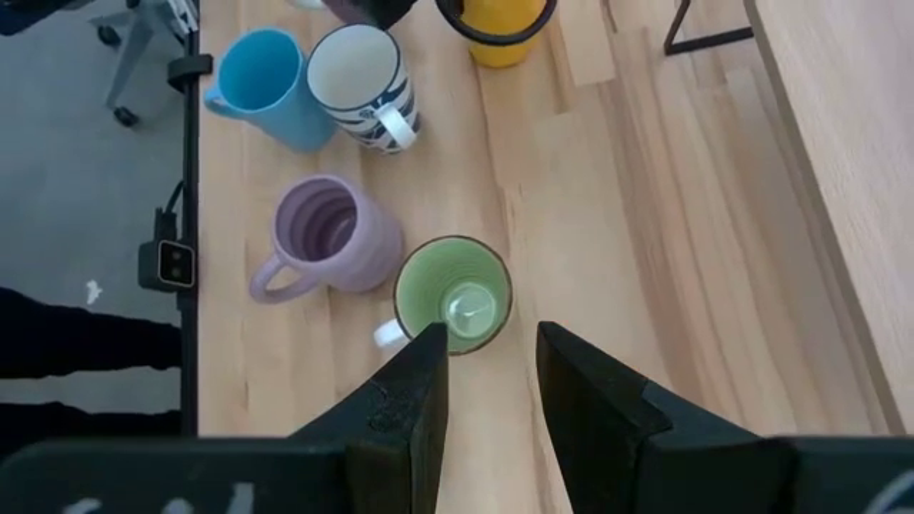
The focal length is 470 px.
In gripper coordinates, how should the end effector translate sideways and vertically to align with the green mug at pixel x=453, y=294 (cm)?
1.1 cm to the left / 12.7 cm down

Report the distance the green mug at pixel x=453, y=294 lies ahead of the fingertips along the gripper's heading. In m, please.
0.298 m

